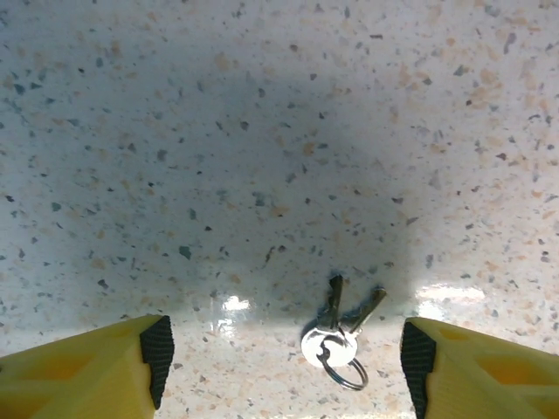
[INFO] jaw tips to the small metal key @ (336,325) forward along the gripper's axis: 1.1 cm
